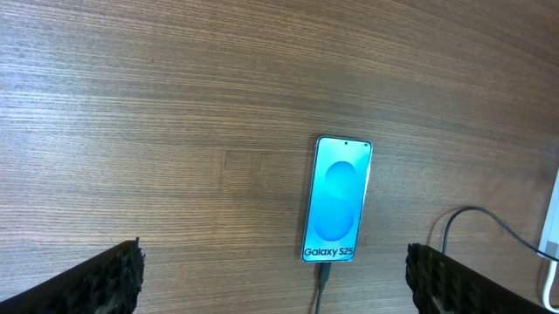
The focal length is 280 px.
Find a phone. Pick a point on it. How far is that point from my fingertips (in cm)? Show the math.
Where the fingertips would meet: pixel (277, 258), depth ≈ 9.5 cm
Phone: pixel (342, 153), depth ≈ 31.8 cm
Forward = object depth − fingertip depth = 31.8 − 9.5 = 22.3 cm
Right of the fingertips ≈ 7.1 cm
Down from the fingertips ≈ -3.8 cm
Straight-line distance = √(forward² + right² + down²) = √(22.3² + 7.1² + (-3.8)²) = 23.7 cm
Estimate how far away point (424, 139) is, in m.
0.362
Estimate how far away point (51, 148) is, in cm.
24.2
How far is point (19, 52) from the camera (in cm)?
22.7
